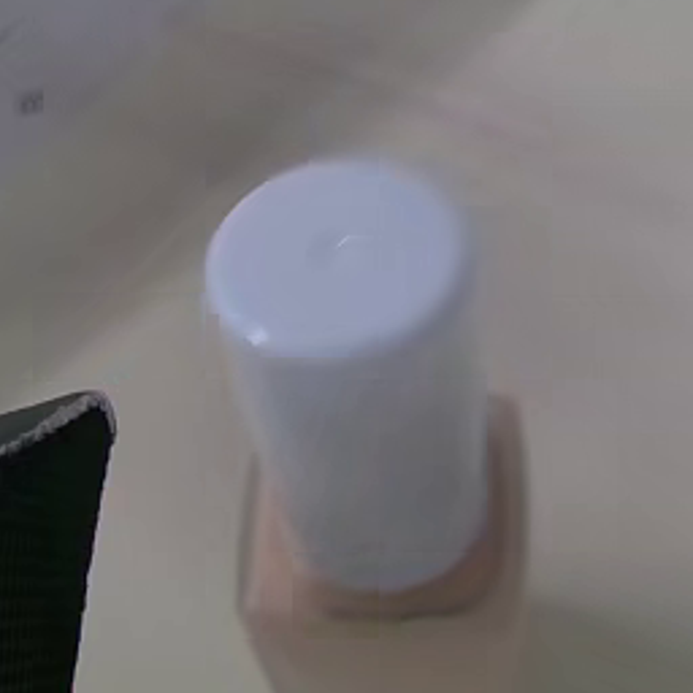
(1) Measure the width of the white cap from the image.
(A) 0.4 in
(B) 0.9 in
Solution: (B)
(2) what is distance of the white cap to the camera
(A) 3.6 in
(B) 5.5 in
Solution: (A)
